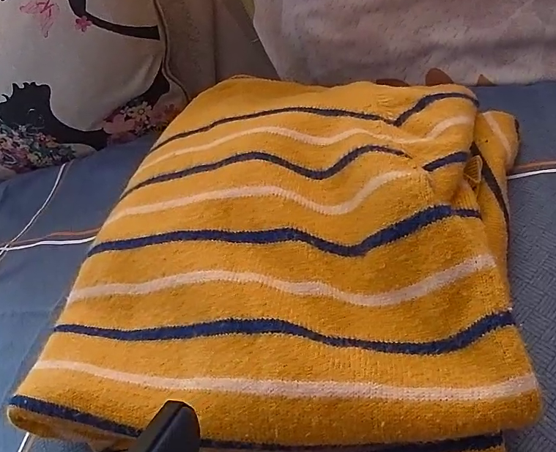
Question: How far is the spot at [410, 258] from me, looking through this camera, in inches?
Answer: 5.7 in.

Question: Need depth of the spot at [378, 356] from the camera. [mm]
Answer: 130 mm.

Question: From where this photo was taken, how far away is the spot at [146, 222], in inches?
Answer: 7.9 in.

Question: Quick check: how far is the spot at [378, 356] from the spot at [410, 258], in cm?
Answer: 3.5 cm.

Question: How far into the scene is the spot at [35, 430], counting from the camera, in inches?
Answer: 6.0 in.

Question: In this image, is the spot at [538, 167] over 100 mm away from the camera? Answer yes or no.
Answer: Yes.

